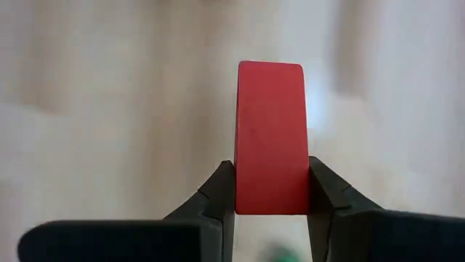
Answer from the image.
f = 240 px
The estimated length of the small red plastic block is 6.5 cm.
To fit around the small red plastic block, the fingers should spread 3.0 cm.
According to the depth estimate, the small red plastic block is 9.5 cm from the camera.
